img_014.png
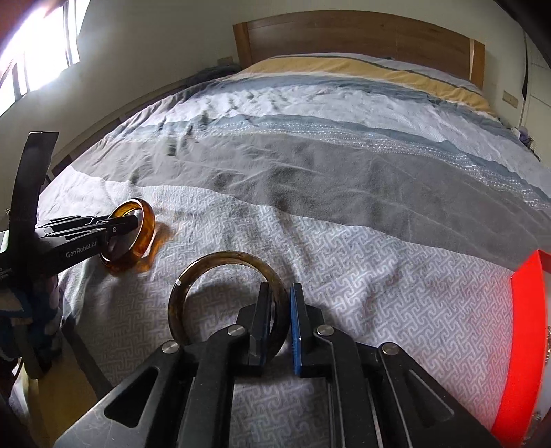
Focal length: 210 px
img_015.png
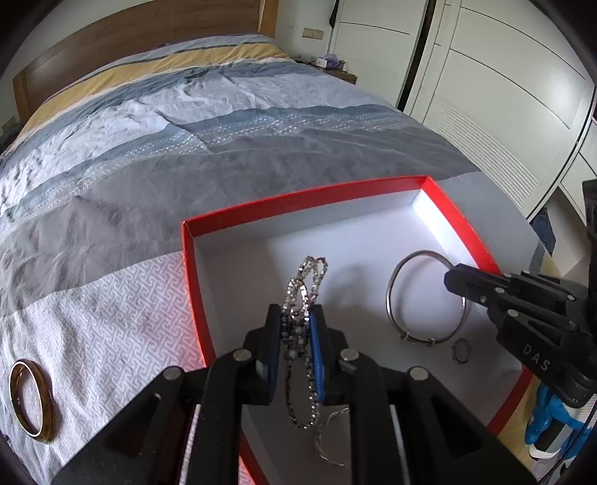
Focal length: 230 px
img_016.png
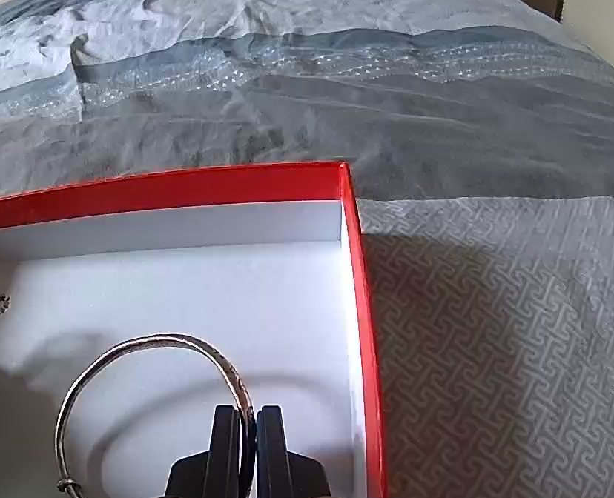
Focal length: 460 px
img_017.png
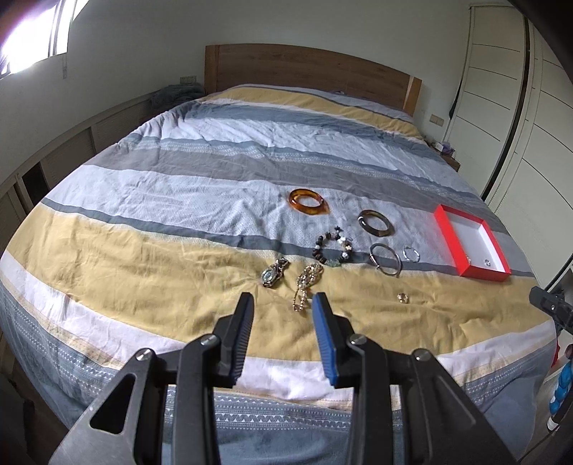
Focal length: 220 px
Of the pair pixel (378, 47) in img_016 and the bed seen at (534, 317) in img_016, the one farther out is pixel (378, 47) in img_016.
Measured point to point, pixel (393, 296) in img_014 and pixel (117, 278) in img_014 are 8.2 inches apart.
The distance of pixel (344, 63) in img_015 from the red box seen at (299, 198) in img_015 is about 68.9 inches.
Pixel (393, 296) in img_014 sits 4.3 inches from the camera.
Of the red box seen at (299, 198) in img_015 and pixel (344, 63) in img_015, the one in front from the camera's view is the red box seen at (299, 198) in img_015.
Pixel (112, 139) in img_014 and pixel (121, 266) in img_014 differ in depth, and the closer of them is pixel (121, 266) in img_014.
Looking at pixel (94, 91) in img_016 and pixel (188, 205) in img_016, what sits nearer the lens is pixel (188, 205) in img_016.
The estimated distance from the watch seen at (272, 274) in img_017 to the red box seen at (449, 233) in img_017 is 16.6 inches.
